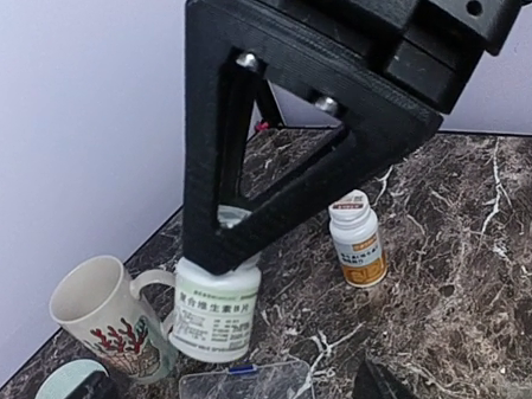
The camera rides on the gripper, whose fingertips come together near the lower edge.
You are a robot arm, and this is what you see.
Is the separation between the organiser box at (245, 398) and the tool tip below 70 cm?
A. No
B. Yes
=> B
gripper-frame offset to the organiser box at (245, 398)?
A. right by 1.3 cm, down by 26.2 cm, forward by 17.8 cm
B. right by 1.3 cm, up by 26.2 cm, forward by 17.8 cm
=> A
